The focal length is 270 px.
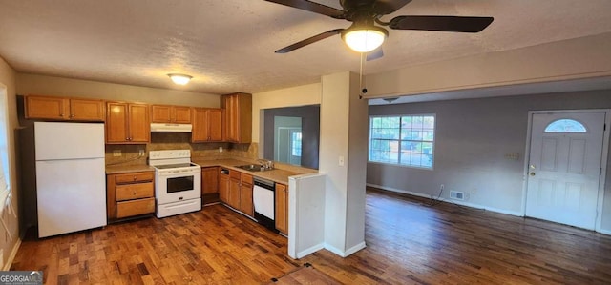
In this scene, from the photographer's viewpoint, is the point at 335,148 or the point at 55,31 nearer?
the point at 55,31

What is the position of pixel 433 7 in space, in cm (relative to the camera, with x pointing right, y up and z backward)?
(74, 79, -154)

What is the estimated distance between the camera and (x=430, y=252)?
3.38 meters

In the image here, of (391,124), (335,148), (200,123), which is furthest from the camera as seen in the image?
(391,124)

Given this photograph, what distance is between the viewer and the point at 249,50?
2.41m

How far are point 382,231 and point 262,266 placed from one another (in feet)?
6.49

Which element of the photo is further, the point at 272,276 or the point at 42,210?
the point at 42,210

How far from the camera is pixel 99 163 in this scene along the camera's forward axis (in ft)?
12.6

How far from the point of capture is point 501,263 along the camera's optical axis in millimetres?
3137

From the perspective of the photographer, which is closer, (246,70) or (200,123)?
(246,70)

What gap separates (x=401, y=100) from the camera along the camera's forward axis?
595 centimetres

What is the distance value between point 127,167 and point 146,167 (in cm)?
29

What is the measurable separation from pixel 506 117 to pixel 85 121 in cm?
722

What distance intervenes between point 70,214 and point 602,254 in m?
7.11

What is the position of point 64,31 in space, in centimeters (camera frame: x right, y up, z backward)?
(-185, 85, -204)

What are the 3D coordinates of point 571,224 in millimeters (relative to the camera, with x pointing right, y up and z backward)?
(4447, -1373, -4438)

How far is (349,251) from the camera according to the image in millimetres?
3307

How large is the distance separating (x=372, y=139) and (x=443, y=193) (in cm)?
219

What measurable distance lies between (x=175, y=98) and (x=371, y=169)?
503cm

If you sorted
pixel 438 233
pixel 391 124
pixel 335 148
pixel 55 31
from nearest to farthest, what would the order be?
1. pixel 55 31
2. pixel 335 148
3. pixel 438 233
4. pixel 391 124

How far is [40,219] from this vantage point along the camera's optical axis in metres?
3.47

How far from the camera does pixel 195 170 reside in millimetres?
4723

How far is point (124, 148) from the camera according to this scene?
4.63m
